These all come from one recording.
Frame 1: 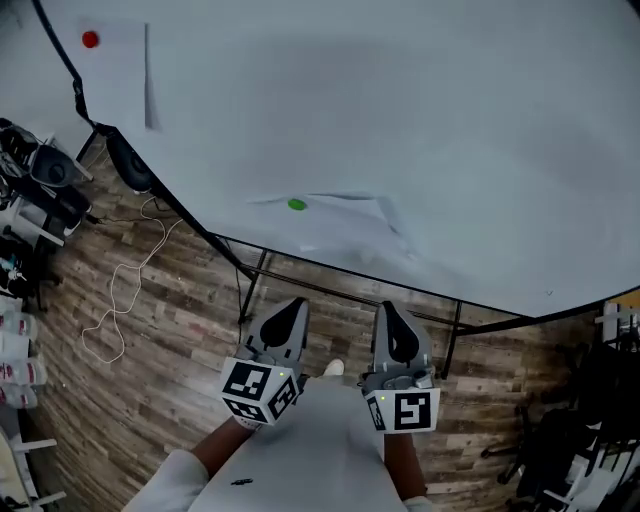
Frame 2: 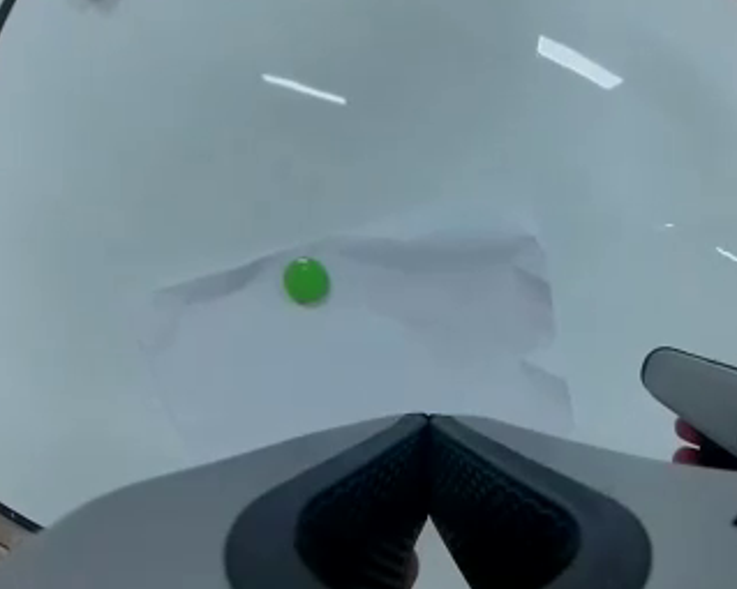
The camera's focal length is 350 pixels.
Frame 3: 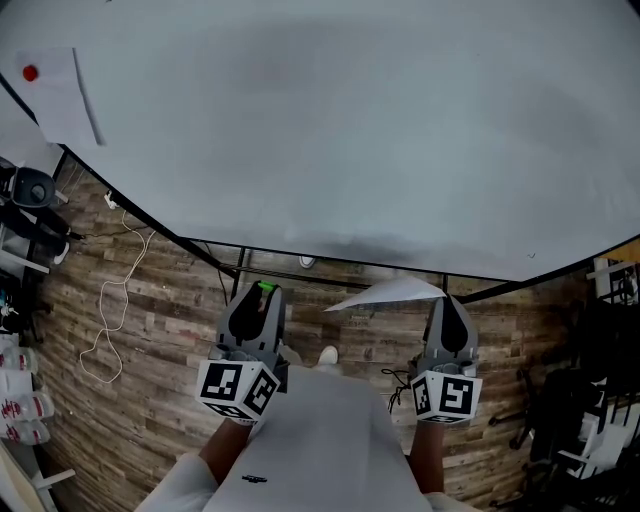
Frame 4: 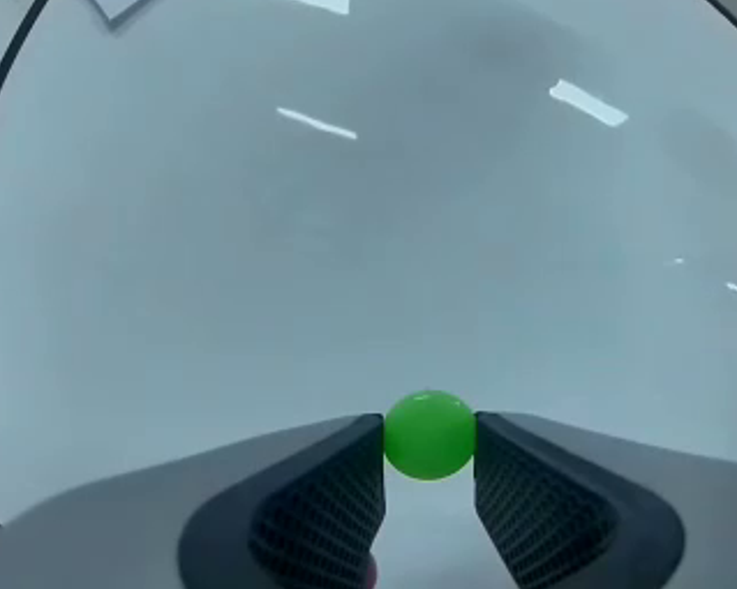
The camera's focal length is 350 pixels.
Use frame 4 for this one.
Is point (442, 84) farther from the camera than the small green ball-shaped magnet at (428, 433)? yes
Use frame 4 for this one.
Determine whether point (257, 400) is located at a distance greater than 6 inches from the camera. yes
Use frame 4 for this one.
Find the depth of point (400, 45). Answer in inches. roughly 8.7 inches
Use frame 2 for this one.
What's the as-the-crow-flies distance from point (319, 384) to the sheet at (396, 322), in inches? roughly 2.8 inches
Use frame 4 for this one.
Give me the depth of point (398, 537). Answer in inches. roughly 10.2 inches
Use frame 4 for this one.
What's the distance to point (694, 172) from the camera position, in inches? roughly 9.4 inches
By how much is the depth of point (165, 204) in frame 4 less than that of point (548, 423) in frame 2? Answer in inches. 2.1 inches
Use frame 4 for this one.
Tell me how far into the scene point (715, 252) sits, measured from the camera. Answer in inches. roughly 9.8 inches
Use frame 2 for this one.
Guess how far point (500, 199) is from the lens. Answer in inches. roughly 9.4 inches
